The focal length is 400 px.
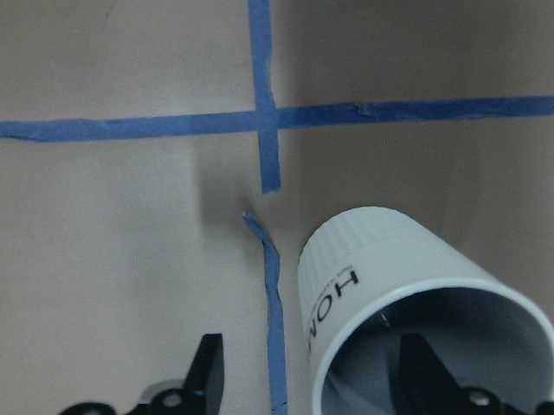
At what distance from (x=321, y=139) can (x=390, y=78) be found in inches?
1.74

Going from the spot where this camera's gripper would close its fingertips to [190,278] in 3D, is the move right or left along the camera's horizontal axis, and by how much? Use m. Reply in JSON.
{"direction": "left", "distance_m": 0.061}

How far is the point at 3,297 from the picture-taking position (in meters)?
0.217

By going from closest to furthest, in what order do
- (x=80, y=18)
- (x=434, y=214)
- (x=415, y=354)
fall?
(x=415, y=354), (x=80, y=18), (x=434, y=214)

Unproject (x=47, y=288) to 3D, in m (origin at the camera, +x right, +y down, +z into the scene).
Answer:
(-0.125, 0.043, 0.216)

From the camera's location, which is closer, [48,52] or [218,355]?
[218,355]

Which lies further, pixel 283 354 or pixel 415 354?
pixel 283 354

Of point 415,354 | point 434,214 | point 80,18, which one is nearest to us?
point 415,354

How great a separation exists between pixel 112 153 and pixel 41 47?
0.056m

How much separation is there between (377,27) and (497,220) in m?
0.120

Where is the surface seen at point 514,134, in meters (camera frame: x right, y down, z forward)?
(0.120, -0.038, 0.205)

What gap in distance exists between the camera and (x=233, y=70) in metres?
0.191

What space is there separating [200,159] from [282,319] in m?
0.101

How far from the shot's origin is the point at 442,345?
0.628ft

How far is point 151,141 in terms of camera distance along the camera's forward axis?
198 millimetres

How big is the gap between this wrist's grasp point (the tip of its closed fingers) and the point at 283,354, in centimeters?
8.0

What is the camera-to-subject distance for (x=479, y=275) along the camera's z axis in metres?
0.129

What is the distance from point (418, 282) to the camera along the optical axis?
12.2 centimetres

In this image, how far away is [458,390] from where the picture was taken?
11.2cm

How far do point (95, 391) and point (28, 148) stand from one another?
0.143 m

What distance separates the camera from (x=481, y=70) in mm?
196

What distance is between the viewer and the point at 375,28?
0.619 feet

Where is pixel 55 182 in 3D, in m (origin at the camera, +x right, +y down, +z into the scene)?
(-0.112, -0.013, 0.201)

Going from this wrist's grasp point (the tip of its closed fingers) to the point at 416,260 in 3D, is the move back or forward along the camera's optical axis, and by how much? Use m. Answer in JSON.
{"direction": "back", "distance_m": 0.021}

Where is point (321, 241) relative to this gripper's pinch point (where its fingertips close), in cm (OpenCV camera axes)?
(0.8, -4.2, 3.6)

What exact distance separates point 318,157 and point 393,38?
6.6 cm
